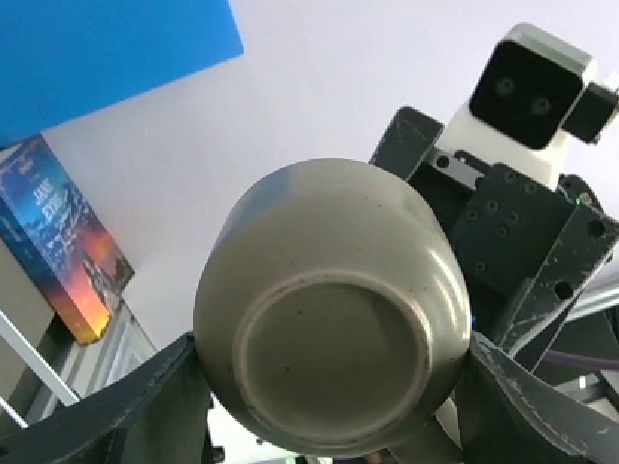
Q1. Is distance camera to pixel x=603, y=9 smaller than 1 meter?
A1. Yes

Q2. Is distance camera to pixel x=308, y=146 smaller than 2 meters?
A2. Yes

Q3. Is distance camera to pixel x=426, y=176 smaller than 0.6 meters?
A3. Yes

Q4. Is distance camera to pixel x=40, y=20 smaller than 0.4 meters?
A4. No

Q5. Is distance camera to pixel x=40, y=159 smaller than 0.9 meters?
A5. Yes

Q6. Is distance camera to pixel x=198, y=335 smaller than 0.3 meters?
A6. Yes

